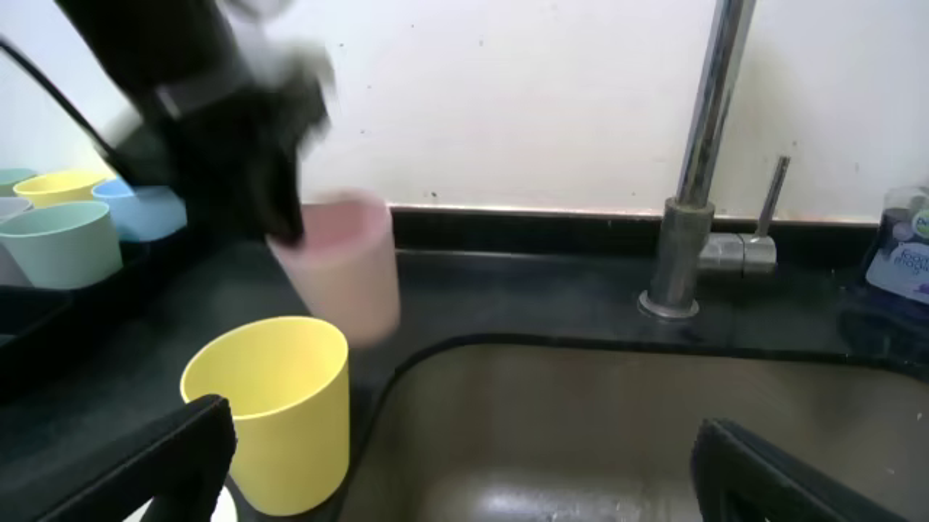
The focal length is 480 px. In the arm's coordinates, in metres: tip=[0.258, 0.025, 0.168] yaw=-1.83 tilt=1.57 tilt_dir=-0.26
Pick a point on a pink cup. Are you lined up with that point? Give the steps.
Pink cup: pixel (349, 268)
Spot straight below the gripper: below the picture
Gap right in the picture ≈ -0.079 m
Gap up in the picture ≈ 0.193 m
Picture right, in the arm's axes = (cos(yaw), sin(yaw)) = (cos(-1.83), sin(-1.83)) = (-0.256, -0.967)
Picture up, in the arm's axes = (-sin(yaw), cos(yaw)) = (0.967, -0.256)
Move = gap right × picture right + gap up × picture up = -0.079 × (-0.256, -0.967) + 0.193 × (0.967, -0.256) = (0.207, 0.027) m
Goal = tip + move = (0.258, 0.025) + (0.207, 0.027) = (0.465, 0.052) m
Length of the move = √(0.207² + 0.027²) = 0.209 m
Lined up (within 0.02 m)? 0.209 ≥ 0.02, so no
